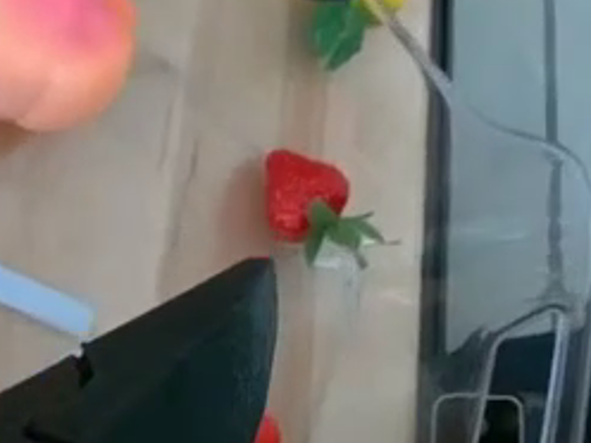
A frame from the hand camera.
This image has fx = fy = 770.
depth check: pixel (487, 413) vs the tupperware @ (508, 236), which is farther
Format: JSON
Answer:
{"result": "tupperware @ (508, 236)"}
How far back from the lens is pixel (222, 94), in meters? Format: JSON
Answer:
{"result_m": 0.297}
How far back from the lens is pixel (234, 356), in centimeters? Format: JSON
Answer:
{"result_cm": 9.2}
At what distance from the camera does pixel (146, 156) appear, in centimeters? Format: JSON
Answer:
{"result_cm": 27.1}
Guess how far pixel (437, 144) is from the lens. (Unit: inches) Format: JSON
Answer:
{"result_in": 15.4}
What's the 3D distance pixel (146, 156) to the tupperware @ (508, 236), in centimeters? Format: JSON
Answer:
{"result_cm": 22.9}
